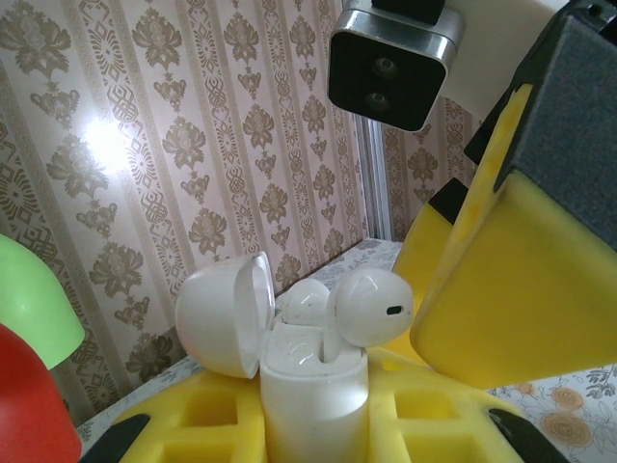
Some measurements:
1. I need to know if the spot at pixel <239, 367> is closer than 4.8 cm to the camera.
A. Yes
B. No
B
2. Check whether the distance from the camera to the white charging case seen at <313, 391> exceeds 2.8 cm.
A. Yes
B. No
A
3. What depth would a depth sensor at the camera report for the spot at pixel <52, 259>?
A. 5.9 cm
B. 43.1 cm
C. 22.2 cm
D. 11.4 cm
B
